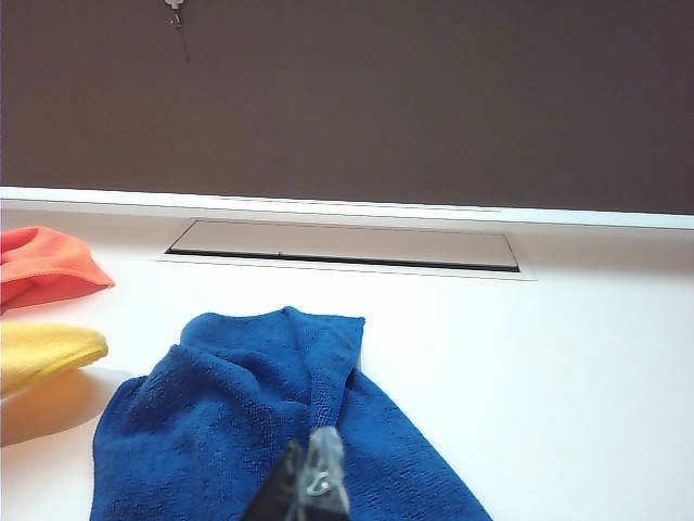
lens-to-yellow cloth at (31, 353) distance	29 centimetres
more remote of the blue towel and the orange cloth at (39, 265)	The orange cloth
